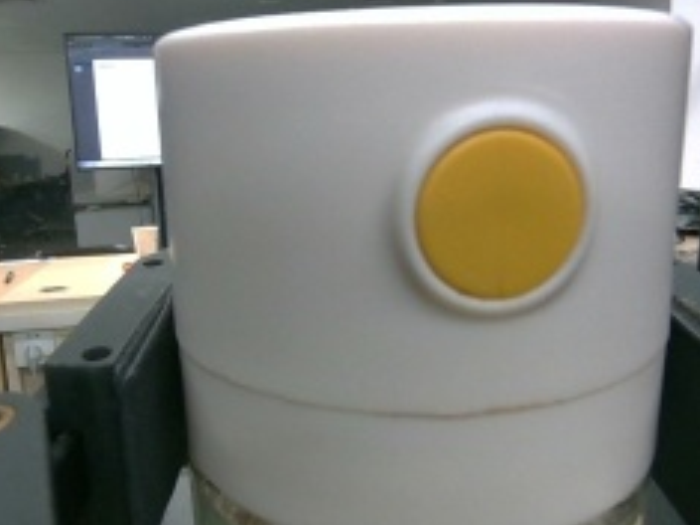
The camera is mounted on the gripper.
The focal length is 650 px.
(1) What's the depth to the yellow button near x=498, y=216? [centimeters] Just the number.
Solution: 5.3
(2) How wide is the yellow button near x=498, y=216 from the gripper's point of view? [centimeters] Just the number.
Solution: 1.5
